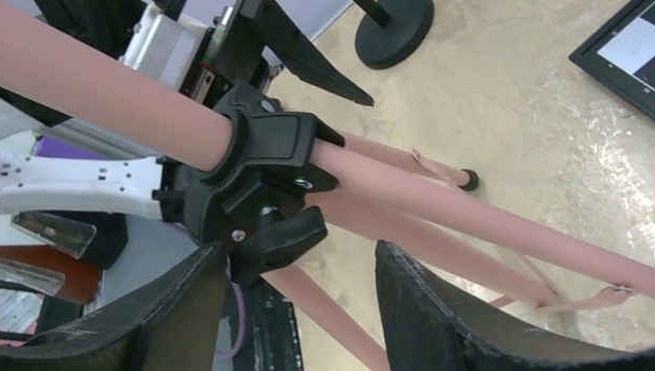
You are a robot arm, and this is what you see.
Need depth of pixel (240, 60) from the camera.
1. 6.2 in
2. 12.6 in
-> 2
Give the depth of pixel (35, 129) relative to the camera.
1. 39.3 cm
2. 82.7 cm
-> 1
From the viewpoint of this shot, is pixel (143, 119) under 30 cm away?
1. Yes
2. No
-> 1
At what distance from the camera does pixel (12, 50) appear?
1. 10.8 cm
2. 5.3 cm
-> 1
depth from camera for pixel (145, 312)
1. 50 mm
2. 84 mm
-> 2
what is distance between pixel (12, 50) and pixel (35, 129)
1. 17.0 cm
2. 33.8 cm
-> 2
